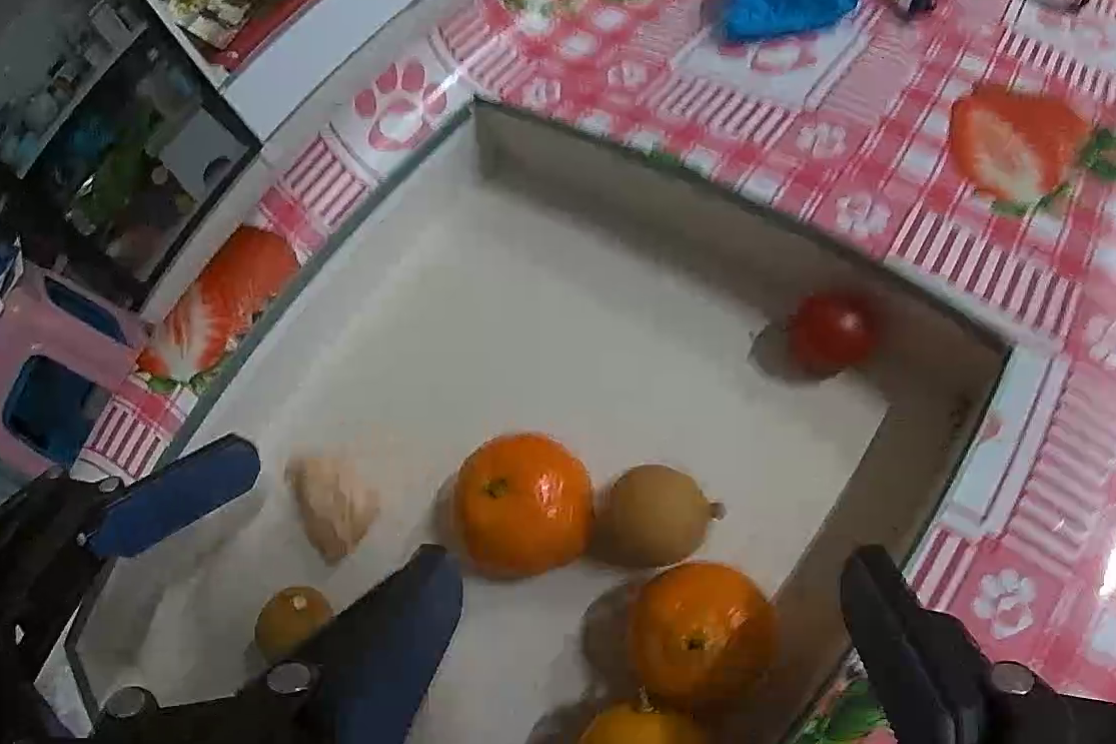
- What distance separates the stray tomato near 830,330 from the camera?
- about 0.165 m
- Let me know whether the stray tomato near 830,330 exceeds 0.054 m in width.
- no
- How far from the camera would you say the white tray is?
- about 0.210 m
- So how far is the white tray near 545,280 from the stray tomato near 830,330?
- about 0.100 m
